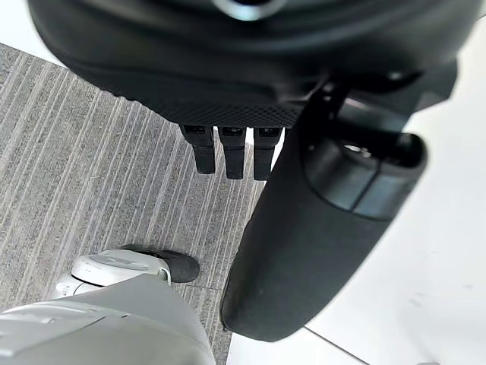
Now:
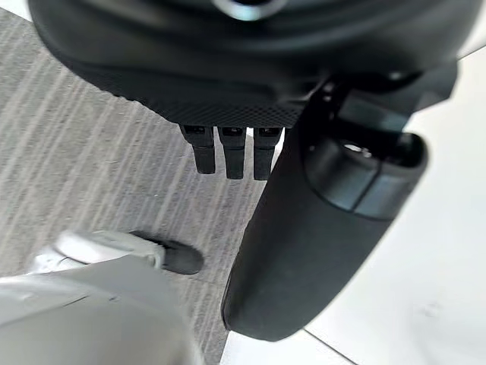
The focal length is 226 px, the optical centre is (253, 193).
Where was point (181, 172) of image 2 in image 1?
[168, 181]
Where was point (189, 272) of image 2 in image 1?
[186, 280]
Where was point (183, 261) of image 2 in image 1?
[179, 269]
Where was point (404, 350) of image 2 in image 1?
[398, 339]
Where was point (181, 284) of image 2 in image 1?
[179, 293]
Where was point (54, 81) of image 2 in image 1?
[28, 100]
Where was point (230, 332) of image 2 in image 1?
[233, 334]
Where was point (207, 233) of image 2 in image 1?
[201, 239]
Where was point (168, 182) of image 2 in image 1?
[156, 191]
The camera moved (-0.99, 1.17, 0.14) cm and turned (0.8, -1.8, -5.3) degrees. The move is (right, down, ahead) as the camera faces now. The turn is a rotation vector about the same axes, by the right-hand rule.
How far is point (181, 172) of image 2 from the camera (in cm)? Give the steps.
In image 1: (168, 181)
Lens distortion: small
Without the rotation = (168, 181) rotated by (-0.8, 1.8, 5.3) degrees = (177, 177)
Disparity in y = 177 − 172 = 5 px, too small to triangulate
Depth ≈ 59.6 cm
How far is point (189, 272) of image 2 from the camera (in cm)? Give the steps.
In image 1: (186, 280)
Lens distortion: small
Without the rotation = (186, 280) rotated by (-0.8, 1.8, 5.3) degrees = (185, 277)
Disparity in y = 277 − 272 = 5 px, too small to triangulate
Depth ≈ 56.7 cm
